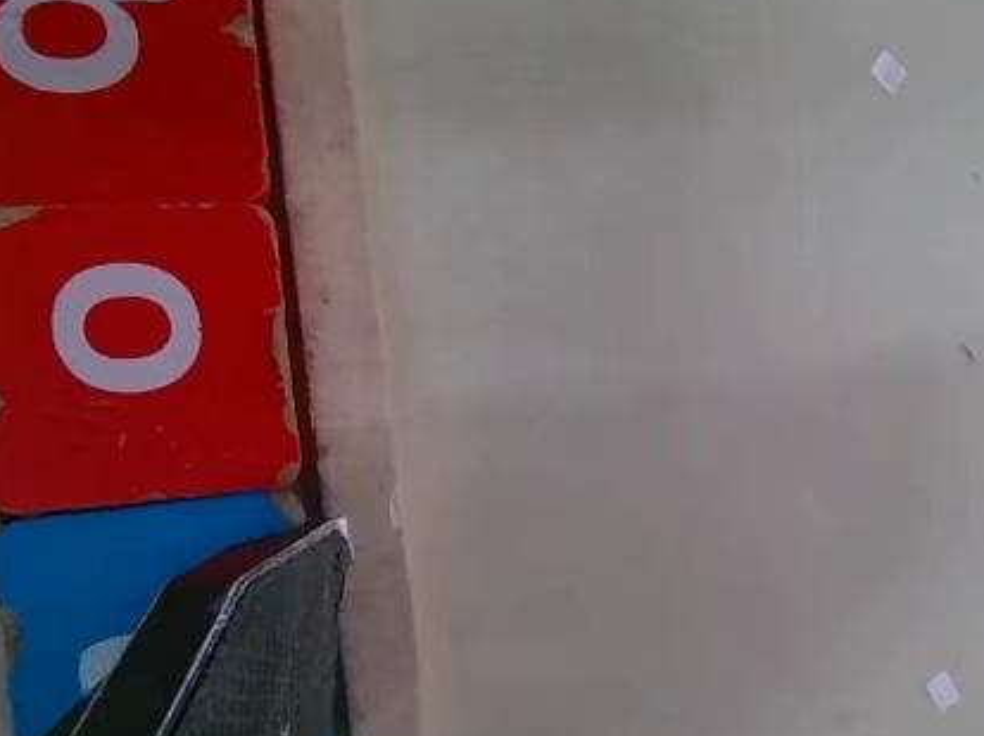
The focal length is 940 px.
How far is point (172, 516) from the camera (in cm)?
9.7
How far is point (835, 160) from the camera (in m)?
0.130
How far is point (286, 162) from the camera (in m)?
0.104
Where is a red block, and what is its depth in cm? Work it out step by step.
Position in the image: (124, 321)
Edges: (112, 207), (144, 502)
Span in the image = sqrt((144 - 112)**2 + (502 - 207)**2) = 297 px
Actual span ~ 3.1 cm
Distance = focal length * actual span / span in the image = 940 * 3.1 / 297 = 9.8 cm
